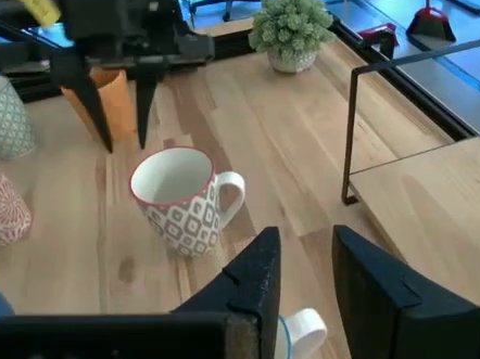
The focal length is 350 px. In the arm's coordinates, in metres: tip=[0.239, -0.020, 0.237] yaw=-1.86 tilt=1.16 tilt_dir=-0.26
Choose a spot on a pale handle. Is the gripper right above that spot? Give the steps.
Pale handle: at (306, 327)
Going straight down, the gripper lands: below the image
Gap right in the image ~ 0.001 m
Gap up in the image ~ 0.040 m
Image right, in the arm's axes = (cos(yaw), sin(yaw)) = (cos(-1.86), sin(-1.86)) = (-0.285, -0.958)
Image up, in the arm's axes = (-sin(yaw), cos(yaw)) = (0.958, -0.285)
Move = gap right * image right + gap up * image up = 0.001 * (-0.285, -0.958) + 0.040 * (0.958, -0.285) = (0.038, -0.012) m
Goal = tip + move = (0.239, -0.020) + (0.038, -0.012) = (0.277, -0.032) m
Length of the move = sqrt(0.038**2 + (-0.012)**2) = 0.040 m
Lined up (within 0.02 m)? 0.040 >= 0.02, so no
